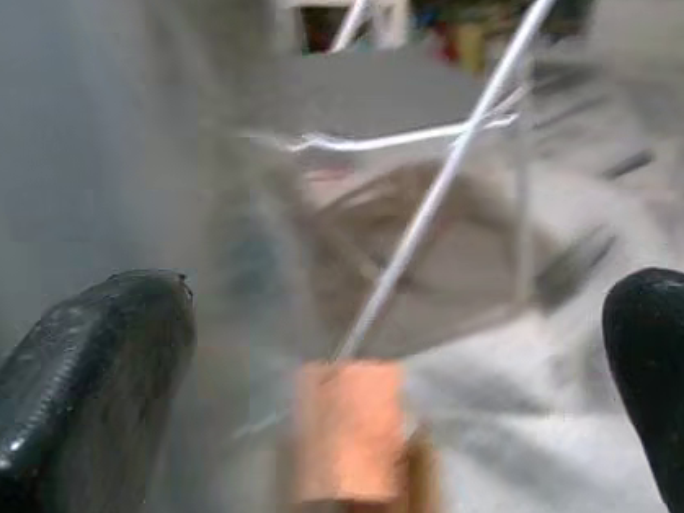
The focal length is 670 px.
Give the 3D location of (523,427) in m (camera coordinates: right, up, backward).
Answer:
(0.273, -0.257, -0.986)

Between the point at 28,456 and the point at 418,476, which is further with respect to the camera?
the point at 418,476

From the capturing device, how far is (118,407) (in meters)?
0.07

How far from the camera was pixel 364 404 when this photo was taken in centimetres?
80.0

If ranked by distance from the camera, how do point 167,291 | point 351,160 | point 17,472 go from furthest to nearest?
point 351,160
point 167,291
point 17,472

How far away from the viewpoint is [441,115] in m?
0.96

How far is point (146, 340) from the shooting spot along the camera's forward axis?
8.4 cm

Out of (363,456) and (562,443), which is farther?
(562,443)

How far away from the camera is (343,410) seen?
2.605 feet

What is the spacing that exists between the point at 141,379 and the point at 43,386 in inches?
0.68

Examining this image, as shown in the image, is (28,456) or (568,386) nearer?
(28,456)

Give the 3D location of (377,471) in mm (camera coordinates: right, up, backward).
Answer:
(40, -238, -729)

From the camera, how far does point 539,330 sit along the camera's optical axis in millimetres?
1144

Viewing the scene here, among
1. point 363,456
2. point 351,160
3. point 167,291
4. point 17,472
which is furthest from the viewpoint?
point 351,160

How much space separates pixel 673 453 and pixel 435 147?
0.88m

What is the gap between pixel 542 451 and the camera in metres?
0.95

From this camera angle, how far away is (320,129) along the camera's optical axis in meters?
0.91

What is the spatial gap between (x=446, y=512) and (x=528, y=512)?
11.0cm

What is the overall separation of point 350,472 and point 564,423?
16.40 inches

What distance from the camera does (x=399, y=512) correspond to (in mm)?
744

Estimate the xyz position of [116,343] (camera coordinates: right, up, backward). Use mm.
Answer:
(-25, -10, -75)

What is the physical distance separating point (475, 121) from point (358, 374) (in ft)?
1.25

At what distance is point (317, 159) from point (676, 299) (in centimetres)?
83.3
